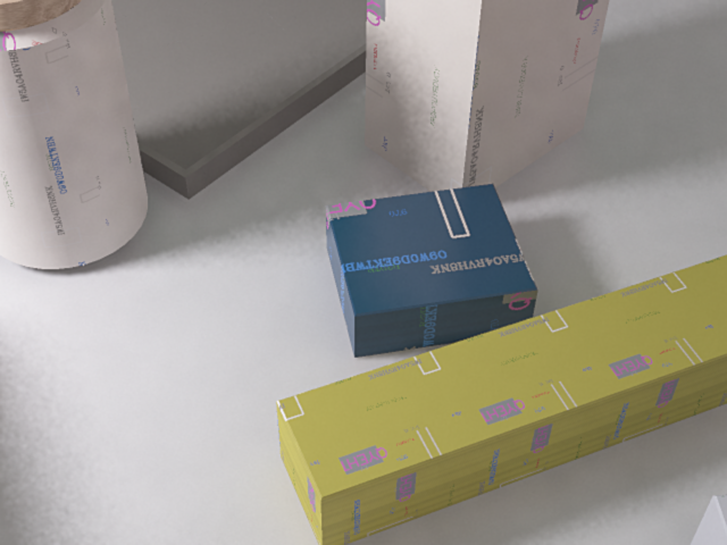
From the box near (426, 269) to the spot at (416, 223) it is 2.9 centimetres.
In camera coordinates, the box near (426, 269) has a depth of 46.8 centimetres.
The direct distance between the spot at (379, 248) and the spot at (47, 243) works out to 14.9 centimetres.
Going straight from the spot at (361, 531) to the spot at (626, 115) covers 29.5 centimetres.
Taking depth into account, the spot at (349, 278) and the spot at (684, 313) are 13.9 centimetres apart.
